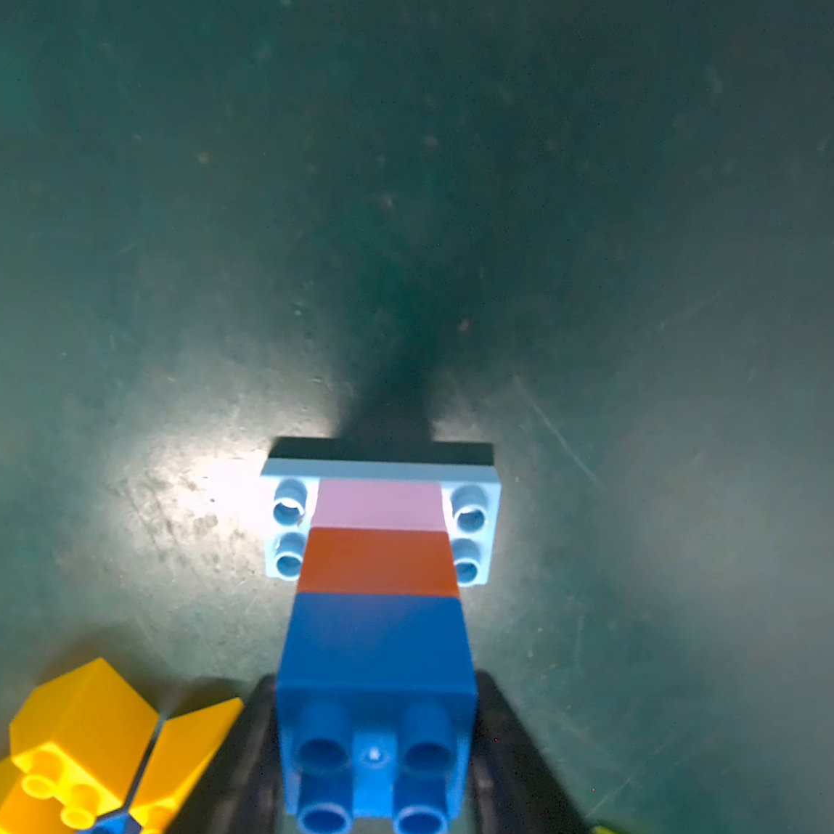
If you removed whichever of the orange brick at 354,560 or the yellow brick at 83,724 is further right in the image, which would remain?
Answer: the yellow brick
If this photo were flipped upside down, would the orange brick at 354,560 appear above the yellow brick at 83,724?
Answer: no
If the yellow brick at 83,724 is going to bump into the orange brick at 354,560 by moving sideways, it has to move which way in the picture, left or right?
Answer: right
